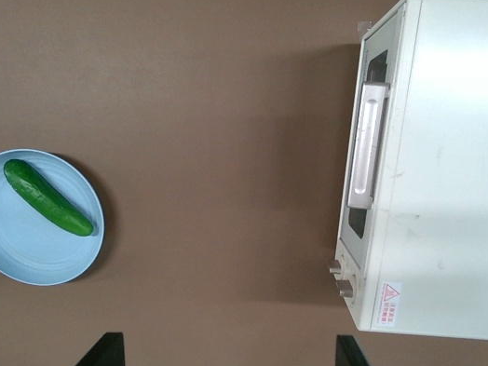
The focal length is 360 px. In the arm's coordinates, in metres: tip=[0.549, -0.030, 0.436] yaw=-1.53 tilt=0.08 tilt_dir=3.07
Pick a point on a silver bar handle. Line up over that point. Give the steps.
Silver bar handle: pixel (373, 94)
Going straight down, the gripper lands at: (256, 188)
Gap right in the image ≈ 0.128 m
Gap up in the image ≈ 0.123 m
Image right, in the arm's axes = (cos(yaw), sin(yaw)) = (cos(-1.53), sin(-1.53)) = (0.041, -0.999)
Image up, in the arm's axes = (-sin(yaw), cos(yaw)) = (0.999, 0.041)
Move = gap right × image right + gap up × image up = 0.128 × (0.041, -0.999) + 0.123 × (0.999, 0.041) = (0.128, -0.123) m
Goal = tip + move = (0.549, -0.030) + (0.128, -0.123) = (0.677, -0.153) m
Length of the move = √(0.128² + (-0.123)²) = 0.178 m
Lined up already (within 0.02 m)? 0.178 ≥ 0.02, so no
